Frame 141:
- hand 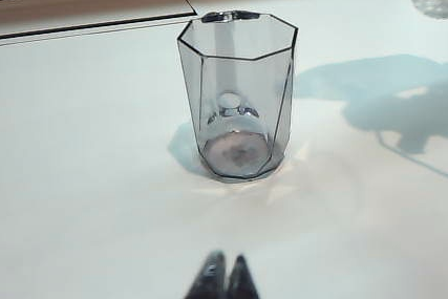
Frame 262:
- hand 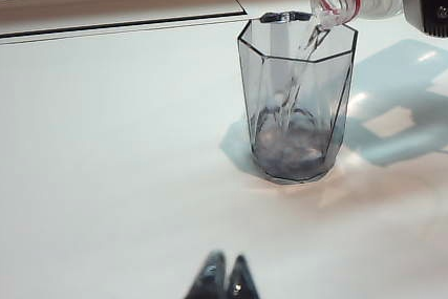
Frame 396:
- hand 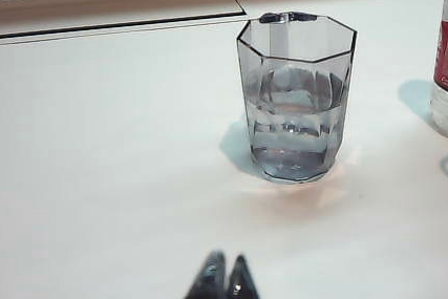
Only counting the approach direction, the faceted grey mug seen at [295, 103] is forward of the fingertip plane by 19.6 centimeters.
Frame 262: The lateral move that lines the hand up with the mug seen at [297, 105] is 2.1 centimeters to the right.
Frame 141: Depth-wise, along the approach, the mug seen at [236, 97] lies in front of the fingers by 19.6 centimeters.
